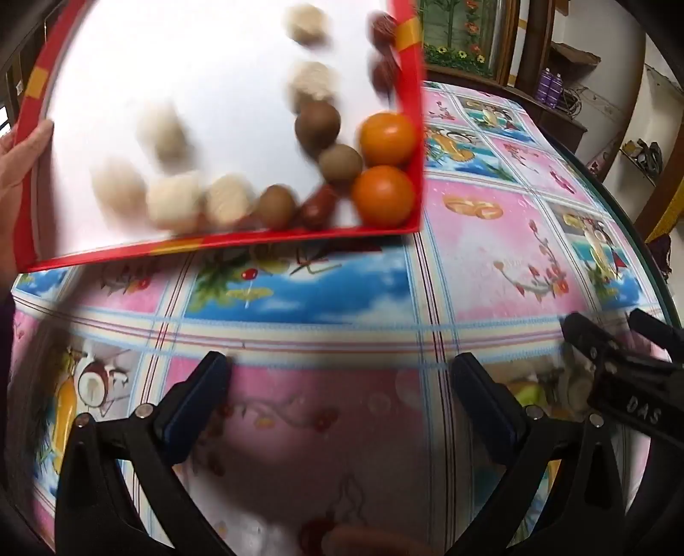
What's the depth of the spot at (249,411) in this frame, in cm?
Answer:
10 centimeters
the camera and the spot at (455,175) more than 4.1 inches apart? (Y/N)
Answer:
Y
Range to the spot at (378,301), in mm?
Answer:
131 millimeters
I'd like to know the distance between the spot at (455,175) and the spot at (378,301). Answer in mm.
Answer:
151 millimeters
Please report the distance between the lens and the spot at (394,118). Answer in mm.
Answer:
114 millimeters
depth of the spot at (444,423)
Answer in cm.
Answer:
9 centimeters
